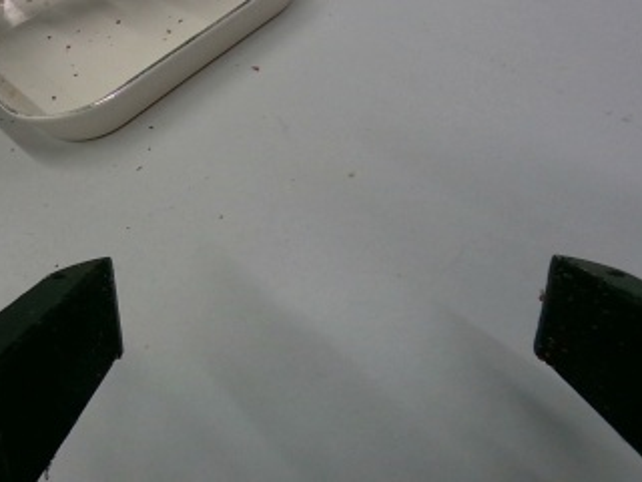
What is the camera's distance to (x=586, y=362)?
8.1 centimetres

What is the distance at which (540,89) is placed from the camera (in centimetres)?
16.7

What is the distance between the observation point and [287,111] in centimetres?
16.7

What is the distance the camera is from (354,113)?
16.5cm

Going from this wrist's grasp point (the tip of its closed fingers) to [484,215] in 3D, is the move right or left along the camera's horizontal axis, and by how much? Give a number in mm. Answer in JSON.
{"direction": "right", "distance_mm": 50}

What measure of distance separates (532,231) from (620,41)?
0.102 meters

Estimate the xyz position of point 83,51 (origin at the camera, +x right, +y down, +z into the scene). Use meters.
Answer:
(-0.109, -0.087, 0.191)

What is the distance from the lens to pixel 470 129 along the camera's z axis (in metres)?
0.158

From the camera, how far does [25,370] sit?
0.059 metres

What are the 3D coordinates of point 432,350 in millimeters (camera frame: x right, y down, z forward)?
(29, 29, 117)

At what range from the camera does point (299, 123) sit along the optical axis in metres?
0.164

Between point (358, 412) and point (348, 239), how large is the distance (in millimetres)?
51

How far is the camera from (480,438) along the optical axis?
0.105 metres

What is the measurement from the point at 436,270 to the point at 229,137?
0.089 m

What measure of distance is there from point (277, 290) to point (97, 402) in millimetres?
58

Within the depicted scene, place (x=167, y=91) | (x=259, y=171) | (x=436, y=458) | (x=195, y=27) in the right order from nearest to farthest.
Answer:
(x=436, y=458) < (x=259, y=171) < (x=167, y=91) < (x=195, y=27)

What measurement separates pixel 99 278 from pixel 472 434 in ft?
0.299

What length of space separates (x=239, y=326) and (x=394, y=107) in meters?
0.100

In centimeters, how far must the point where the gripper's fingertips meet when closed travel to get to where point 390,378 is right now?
3.4

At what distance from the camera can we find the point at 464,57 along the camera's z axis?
0.585 ft

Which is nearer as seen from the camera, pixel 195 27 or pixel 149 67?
pixel 149 67

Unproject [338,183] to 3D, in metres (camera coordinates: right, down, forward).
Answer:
(0.005, -0.019, 0.148)

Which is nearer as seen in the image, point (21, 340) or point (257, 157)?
point (21, 340)

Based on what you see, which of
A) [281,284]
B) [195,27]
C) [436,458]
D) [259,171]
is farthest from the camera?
[195,27]

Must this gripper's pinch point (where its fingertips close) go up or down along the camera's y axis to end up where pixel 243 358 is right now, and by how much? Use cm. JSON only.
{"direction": "down", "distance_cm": 2.5}

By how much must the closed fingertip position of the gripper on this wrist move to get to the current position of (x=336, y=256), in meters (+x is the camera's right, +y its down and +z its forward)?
(0.005, -0.002, 0.020)
